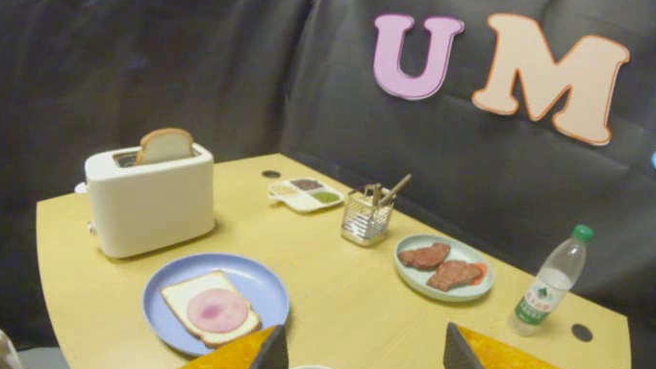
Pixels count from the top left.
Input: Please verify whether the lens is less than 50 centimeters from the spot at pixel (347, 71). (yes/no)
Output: No.
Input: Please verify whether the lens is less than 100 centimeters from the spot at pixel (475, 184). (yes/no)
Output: Yes.
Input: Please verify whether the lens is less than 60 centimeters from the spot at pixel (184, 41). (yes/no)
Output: No.
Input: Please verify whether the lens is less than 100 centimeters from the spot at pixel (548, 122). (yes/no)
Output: Yes.
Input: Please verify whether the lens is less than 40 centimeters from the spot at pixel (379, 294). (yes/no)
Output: No.
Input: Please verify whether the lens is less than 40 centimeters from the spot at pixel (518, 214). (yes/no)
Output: No.
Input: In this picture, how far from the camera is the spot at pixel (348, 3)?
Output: 88.7 centimeters.
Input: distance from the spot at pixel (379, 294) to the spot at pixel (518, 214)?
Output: 44.1 centimeters.
